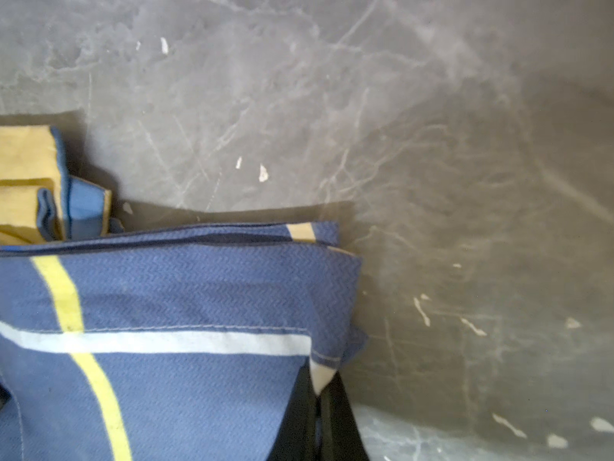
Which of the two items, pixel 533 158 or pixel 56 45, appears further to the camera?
pixel 56 45

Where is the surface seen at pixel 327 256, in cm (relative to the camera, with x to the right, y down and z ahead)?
(0.7, 0.8, 8.3)

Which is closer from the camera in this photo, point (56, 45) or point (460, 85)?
point (460, 85)

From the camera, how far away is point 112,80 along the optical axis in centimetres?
10.2

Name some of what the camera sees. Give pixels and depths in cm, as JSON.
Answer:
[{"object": "pillowcase", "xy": [177, 304], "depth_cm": 9.6}]

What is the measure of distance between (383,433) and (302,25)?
0.442 feet

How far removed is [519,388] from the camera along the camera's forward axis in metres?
0.080

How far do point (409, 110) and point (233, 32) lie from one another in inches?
2.40

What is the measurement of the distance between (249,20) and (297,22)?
0.63 inches

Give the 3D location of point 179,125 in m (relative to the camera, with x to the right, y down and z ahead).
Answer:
(-0.047, -0.036, 0.097)

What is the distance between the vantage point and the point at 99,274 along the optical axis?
0.097 metres

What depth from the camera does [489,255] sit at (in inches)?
2.98

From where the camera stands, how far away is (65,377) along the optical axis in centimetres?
11.3

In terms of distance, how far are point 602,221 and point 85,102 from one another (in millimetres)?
180

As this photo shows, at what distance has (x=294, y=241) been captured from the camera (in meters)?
0.087

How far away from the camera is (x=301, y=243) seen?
0.085 m

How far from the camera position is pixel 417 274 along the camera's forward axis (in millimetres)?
83
